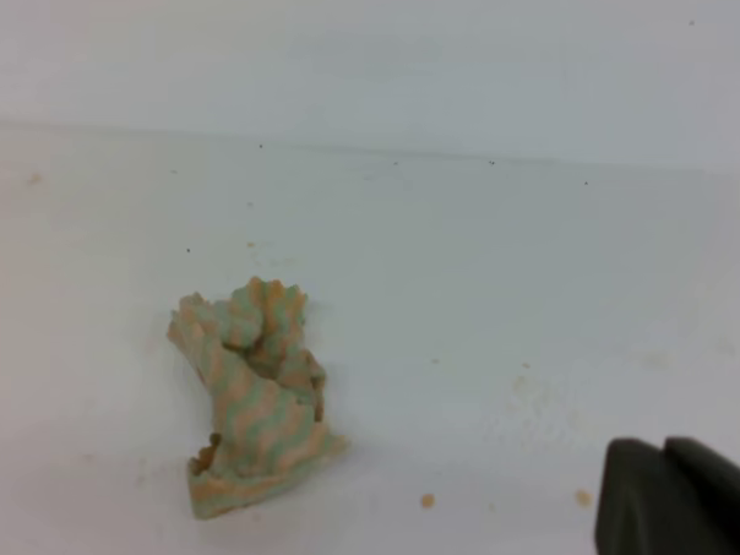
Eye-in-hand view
[request] Estimate the camera's range to the rag @ (x=251, y=401). I need it in cm.
[reply] 31.6 centimetres.
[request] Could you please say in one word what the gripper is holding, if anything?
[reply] Nothing
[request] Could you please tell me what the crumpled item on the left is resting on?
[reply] A pale, flat surface
[request] What's the spatial distance between the rag @ (x=251, y=401) and the desk @ (x=487, y=290) (cm)?
[reply] 19.8 centimetres.
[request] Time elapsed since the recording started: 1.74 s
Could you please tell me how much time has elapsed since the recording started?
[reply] 1.74 seconds have elapsed since the recording started.
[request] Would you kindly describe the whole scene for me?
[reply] A crumpled cloth with a wavy green and orange-tan pattern lies on a pale, flat surface marked with small specks and spots. Part of a dark gripper shows in the lower right corner, and the rest of the surface is mostly bare.
